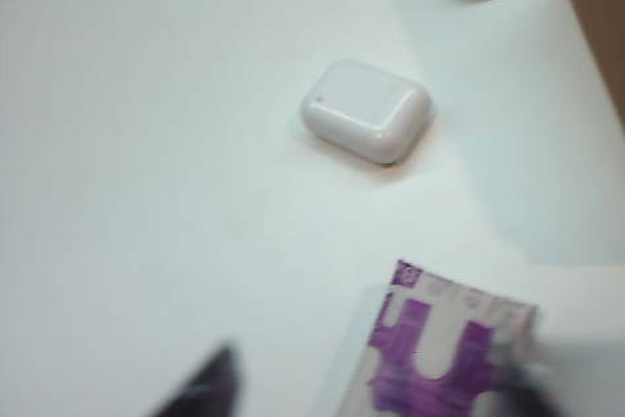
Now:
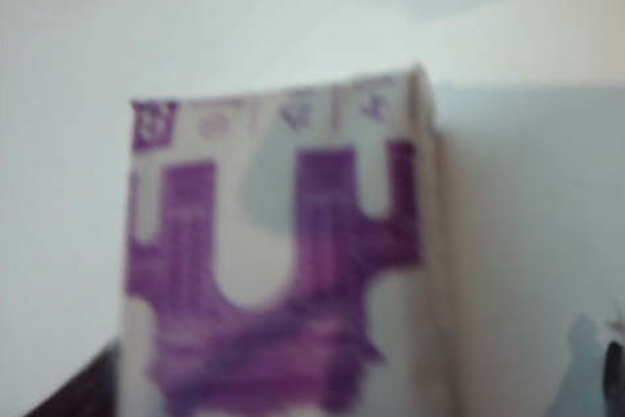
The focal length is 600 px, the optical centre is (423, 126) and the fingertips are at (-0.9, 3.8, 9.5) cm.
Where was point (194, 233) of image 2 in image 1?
[411, 333]
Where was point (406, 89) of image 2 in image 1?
[527, 315]
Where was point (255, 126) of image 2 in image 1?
[453, 298]
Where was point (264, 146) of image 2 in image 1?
[453, 311]
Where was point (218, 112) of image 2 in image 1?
[439, 283]
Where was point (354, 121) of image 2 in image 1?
[497, 314]
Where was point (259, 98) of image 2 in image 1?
[458, 286]
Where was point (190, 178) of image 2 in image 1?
[417, 307]
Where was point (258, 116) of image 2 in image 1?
[456, 294]
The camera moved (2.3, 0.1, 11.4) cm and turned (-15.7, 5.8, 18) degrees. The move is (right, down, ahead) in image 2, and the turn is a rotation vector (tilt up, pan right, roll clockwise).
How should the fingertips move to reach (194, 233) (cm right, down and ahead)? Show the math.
Same point in image 1: (411, 333)
Lens distortion: small
Without the rotation = (411, 333) rotated by (15.7, -5.8, -18) degrees = (389, 167)
Parallax in x = 389 - 194 = 195 px
Pixels from centre = 389 - 423 = -34 px
Depth = (focal length * move right - pixels from centre * move ahead) / parallax = (600 * 2.3 - (-34) * 11.4) / 195 = (1380 - (-387.6)) / 195 = 1767.6 / 195 = 9.1 cm
Right of the camera = (x - centre x) * depth / focal length = (194 - 423) * 9.1 / 600 = -3.5 cm
Down from the camera = (y - centre y) * depth / focal length = (233 - 126) * 9.1 / 600 = 1.6 cm
From the fingertips = (right, down, depth) - fingertips = (-3.5, 1.6, 9.1) - (-0.9, 3.8, 9.5) = (-2.6, -2.2, -0.4) cm
Would the fingertips close on that exact spot? no
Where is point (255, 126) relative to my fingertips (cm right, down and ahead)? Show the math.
Same point in image 1: (453, 298)
Lens distortion: small
Without the rotation = (453, 298) rotated by (15.7, -5.8, -18) degrees = (417, 124)
Parallax in x = 417 - 255 = 162 px
Pixels from centre = 417 - 423 = -6 px
Depth = (focal length * move right - pixels from centre * move ahead) / parallax = (600 * 2.3 - (-6) * 11.4) / 162 = (1380 - (-68.4)) / 162 = 1448.4 / 162 = 8.9 cm
Right of the camera = (x - centre x) * depth / focal length = (255 - 423) * 8.9 / 600 = -2.5 cm
Down from the camera = (y - centre y) * depth / focal length = (126 - 126) * 8.9 / 600 = 0.0 cm
From the fingertips = (right, down, depth) - fingertips = (-2.5, 0.0, 8.9) - (-0.9, 3.8, 9.5) = (-1.6, -3.8, -0.6) cm
Would the fingertips close on that exact spot? no
